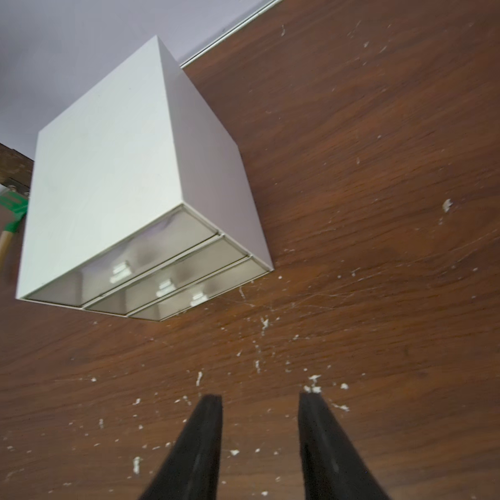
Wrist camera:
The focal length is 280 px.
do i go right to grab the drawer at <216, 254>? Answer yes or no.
no
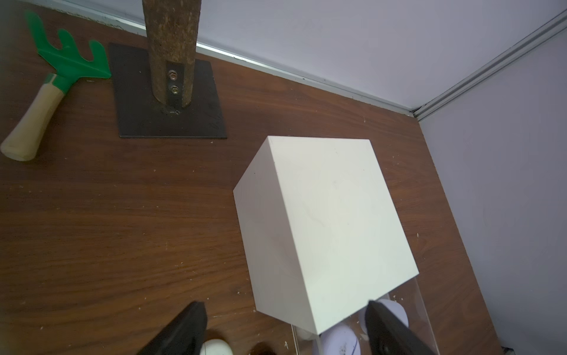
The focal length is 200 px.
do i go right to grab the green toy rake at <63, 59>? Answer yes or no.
no
